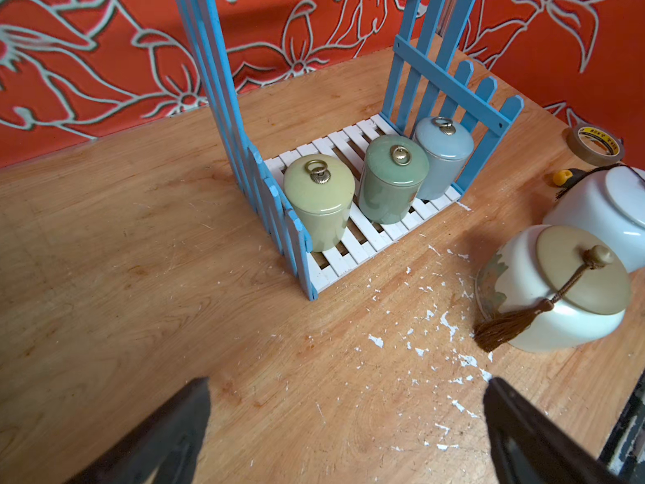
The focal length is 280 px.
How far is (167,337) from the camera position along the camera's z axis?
1.067 ft

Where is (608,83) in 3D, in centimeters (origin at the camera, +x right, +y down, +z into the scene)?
(60.4, -31.3, 52.5)

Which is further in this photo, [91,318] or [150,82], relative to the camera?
[150,82]

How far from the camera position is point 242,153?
28.0 cm

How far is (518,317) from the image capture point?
28.3 cm

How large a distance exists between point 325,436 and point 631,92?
31.92 inches

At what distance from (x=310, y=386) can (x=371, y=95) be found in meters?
0.514

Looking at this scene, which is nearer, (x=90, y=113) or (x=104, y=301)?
(x=104, y=301)

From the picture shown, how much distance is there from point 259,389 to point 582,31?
858 mm

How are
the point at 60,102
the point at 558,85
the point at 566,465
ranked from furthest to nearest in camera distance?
the point at 558,85
the point at 60,102
the point at 566,465

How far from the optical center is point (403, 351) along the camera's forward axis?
1.069ft

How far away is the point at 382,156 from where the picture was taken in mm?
327

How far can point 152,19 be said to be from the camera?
0.414m

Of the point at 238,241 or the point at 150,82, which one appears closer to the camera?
the point at 238,241

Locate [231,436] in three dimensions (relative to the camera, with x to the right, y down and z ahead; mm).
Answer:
(-88, 177, 284)

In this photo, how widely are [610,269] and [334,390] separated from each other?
31.0 cm

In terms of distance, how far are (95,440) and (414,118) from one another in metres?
0.616

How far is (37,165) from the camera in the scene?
16.86 inches

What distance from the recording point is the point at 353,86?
0.571 meters

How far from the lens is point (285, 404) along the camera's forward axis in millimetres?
298

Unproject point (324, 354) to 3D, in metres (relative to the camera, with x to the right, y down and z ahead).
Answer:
(0.004, 0.120, 0.321)

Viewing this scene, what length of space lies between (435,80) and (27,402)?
572mm

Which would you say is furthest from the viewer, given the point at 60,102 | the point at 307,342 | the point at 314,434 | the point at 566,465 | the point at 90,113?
the point at 90,113
